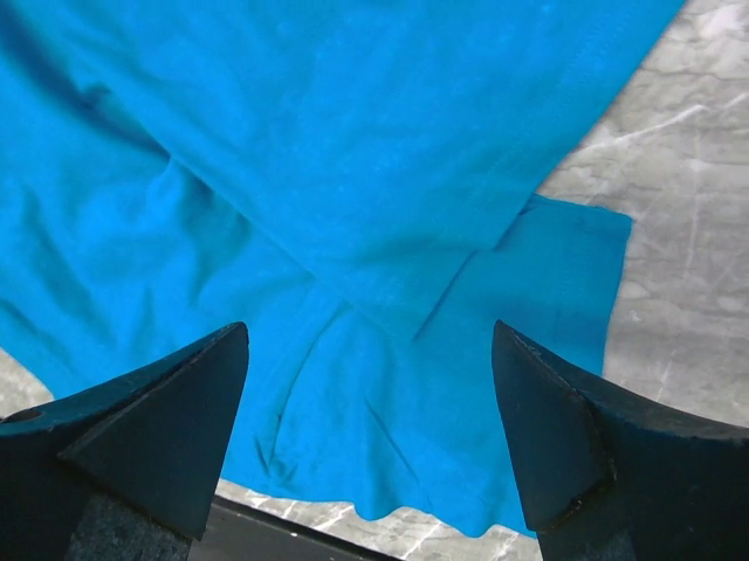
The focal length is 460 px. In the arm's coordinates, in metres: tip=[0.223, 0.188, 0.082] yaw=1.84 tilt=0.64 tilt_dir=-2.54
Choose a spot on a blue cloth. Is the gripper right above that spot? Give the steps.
Blue cloth: at (316, 172)
Going straight down, the gripper lands at: (410, 278)
Error right in the picture: about -0.045 m
Error up in the picture: about 0.048 m
Picture right, in the arm's axes = (cos(yaw), sin(yaw)) = (cos(1.84), sin(1.84)) = (-0.266, 0.964)
Picture up, in the arm's axes = (-sin(yaw), cos(yaw)) = (-0.964, -0.266)
Move = error right * picture right + error up * picture up = -0.045 * (-0.266, 0.964) + 0.048 * (-0.964, -0.266) = (-0.034, -0.056) m
Goal = tip + move = (0.223, 0.188) + (-0.034, -0.056) = (0.189, 0.132) m
Length of the move = sqrt((-0.034)^2 + (-0.056)^2) = 0.066 m
Lined up (within 0.02 m)? 0.066 >= 0.02, so no
